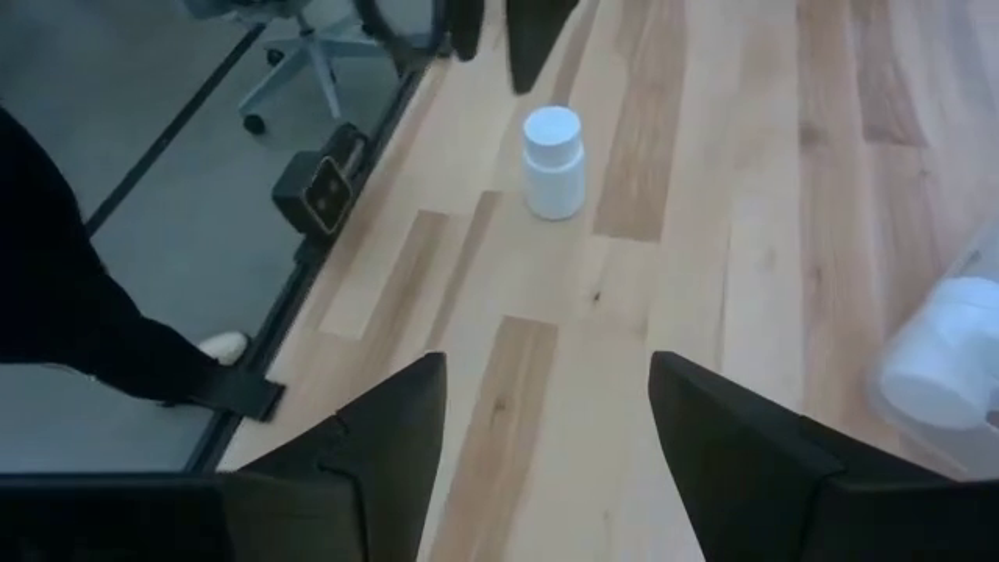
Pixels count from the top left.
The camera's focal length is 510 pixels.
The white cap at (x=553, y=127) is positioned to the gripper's right.
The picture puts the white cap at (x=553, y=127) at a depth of 31.3 cm.
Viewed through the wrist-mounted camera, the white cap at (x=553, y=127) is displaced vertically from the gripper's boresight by 3.7 cm up.
